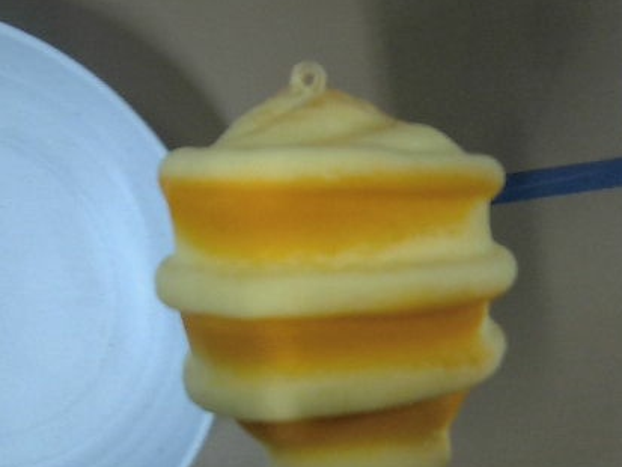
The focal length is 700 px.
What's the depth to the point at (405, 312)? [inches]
Approximately 4.1 inches.
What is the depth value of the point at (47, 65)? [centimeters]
Approximately 21.0 centimeters.
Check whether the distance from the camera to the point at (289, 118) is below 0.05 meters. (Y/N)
N.
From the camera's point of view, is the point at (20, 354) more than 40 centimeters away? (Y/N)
N.
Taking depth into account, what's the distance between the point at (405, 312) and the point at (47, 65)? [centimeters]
Approximately 15.5 centimeters.
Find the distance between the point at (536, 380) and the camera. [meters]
Approximately 0.261 meters.
